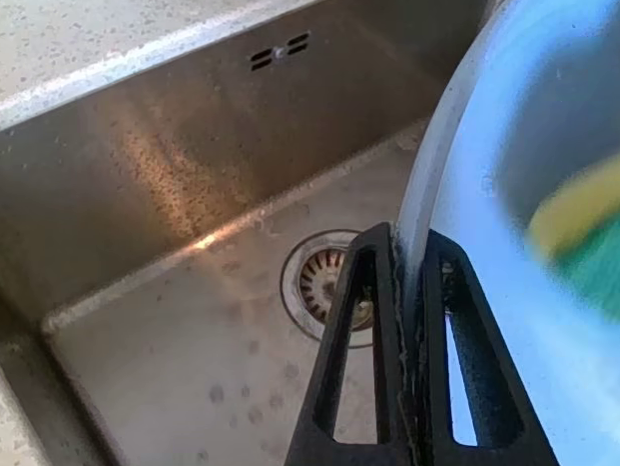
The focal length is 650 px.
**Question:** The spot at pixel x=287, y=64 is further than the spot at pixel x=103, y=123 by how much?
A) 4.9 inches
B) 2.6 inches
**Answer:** B

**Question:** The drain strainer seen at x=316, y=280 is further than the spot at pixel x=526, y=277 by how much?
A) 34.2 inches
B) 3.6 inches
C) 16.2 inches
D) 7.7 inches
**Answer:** C

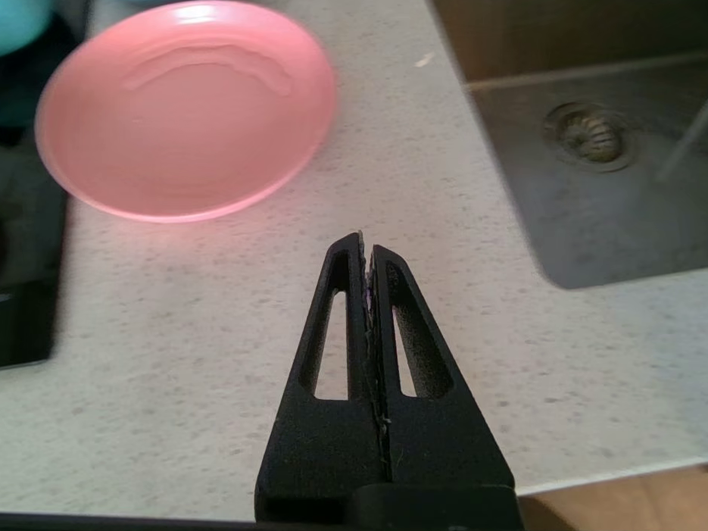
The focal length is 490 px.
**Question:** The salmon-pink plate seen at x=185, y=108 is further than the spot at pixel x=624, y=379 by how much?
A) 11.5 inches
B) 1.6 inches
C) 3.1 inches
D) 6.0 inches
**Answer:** C

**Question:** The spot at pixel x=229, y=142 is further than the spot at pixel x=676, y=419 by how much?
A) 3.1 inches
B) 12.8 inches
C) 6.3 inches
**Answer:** A

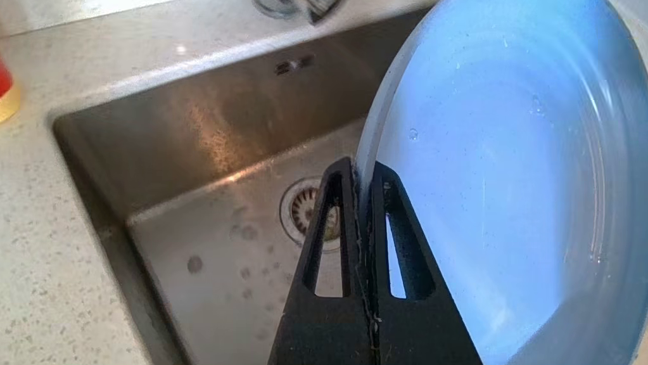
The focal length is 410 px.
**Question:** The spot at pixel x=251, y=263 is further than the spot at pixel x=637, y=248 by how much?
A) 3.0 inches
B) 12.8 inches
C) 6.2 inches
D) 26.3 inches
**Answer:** B

